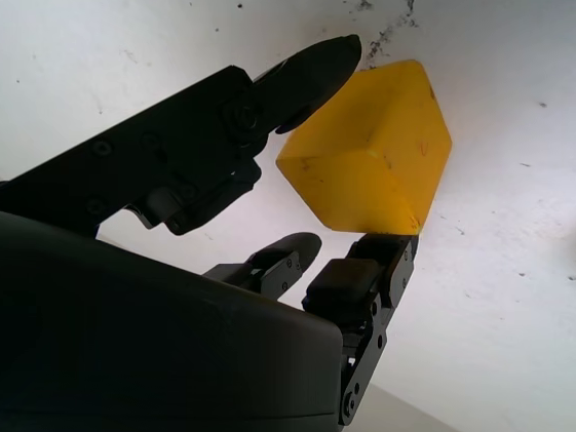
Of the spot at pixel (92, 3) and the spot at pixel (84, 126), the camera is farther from the spot at pixel (84, 126).
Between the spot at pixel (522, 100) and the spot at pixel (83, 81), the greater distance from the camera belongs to the spot at pixel (83, 81).
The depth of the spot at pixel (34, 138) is 0.415 m.
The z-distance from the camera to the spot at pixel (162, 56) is 0.224 m.
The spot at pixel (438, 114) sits 0.166 m from the camera.
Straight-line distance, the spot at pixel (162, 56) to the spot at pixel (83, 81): 0.094 m.
